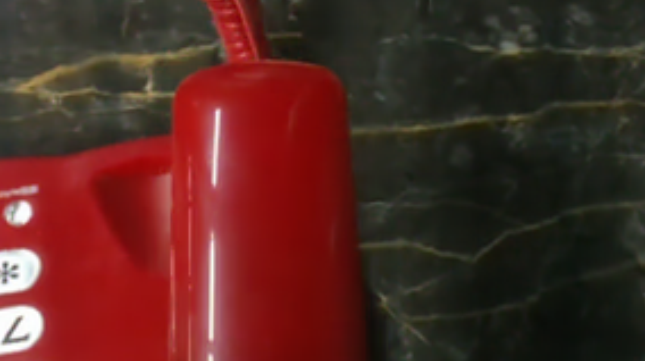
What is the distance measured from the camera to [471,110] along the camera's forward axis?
368mm

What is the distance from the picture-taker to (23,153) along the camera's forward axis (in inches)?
14.42

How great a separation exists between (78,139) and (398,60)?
0.119 meters

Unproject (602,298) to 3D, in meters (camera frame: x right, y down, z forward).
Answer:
(0.098, 0.041, 0.367)

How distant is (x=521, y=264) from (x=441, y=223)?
0.102 ft

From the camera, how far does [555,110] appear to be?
1.208ft

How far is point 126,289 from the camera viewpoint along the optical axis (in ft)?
1.096

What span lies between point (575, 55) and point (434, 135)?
0.058 metres

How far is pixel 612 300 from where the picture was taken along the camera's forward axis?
36.7 centimetres

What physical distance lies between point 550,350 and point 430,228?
59 mm

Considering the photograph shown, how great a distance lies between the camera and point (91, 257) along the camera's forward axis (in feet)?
1.099

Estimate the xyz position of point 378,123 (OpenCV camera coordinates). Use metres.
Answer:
(0.020, -0.020, 0.368)

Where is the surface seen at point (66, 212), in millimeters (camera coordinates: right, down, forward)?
(-85, 11, 338)

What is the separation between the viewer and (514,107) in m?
0.368

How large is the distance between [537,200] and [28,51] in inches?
7.50

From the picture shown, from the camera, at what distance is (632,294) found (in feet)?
1.206

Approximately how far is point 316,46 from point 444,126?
0.054 meters

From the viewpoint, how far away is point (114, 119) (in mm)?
367
